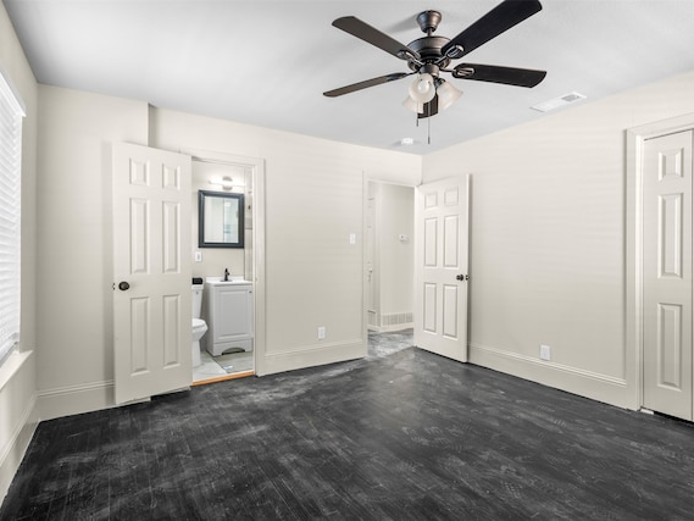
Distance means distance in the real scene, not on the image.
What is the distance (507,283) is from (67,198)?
3856 mm

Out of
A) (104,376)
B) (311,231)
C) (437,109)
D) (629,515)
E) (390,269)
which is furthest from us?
(390,269)

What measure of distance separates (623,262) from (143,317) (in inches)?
149

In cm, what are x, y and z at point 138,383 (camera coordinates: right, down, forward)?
(-161, 95, 306)

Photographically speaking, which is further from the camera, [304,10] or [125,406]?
[125,406]

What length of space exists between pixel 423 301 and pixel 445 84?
118 inches

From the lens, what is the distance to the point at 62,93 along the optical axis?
9.55 ft

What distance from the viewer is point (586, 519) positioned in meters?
1.72

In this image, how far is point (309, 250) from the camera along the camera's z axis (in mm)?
4112

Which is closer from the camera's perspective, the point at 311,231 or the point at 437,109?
the point at 437,109

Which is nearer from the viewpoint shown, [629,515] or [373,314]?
[629,515]

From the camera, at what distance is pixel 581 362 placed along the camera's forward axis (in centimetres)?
329

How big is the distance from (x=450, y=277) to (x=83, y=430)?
3515 millimetres

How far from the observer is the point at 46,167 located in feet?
9.37

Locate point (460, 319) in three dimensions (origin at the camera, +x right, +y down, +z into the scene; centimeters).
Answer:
(123, 63, 422)

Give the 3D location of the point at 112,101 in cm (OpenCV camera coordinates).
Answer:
(-181, -123, 307)

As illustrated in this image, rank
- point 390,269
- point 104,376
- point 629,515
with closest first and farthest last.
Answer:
point 629,515, point 104,376, point 390,269

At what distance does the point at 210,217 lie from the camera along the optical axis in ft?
16.2

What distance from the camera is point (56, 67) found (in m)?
2.59

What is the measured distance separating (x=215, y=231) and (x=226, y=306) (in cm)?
101

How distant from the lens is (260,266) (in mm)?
3811

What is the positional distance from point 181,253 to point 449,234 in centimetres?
277

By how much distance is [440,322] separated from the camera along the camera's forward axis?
14.7 feet
